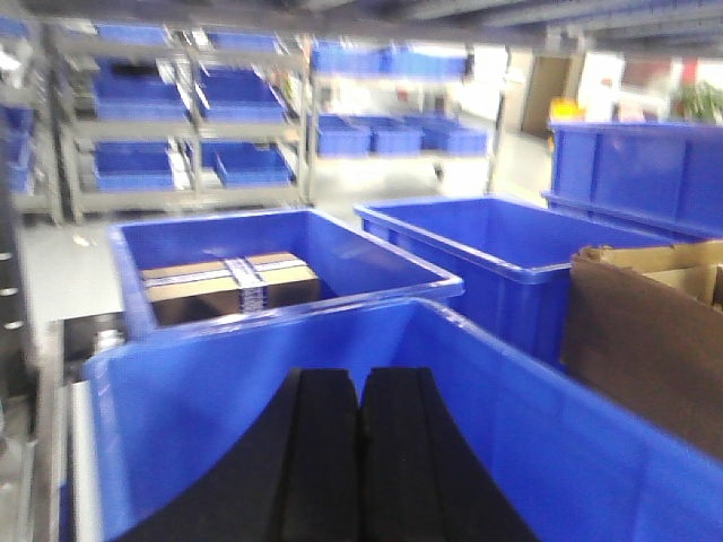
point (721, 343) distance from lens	0.53 metres
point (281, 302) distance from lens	0.88 metres
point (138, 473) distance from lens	0.49 metres
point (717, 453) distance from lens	0.53 metres
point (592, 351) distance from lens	0.68 metres
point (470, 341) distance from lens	0.53 metres
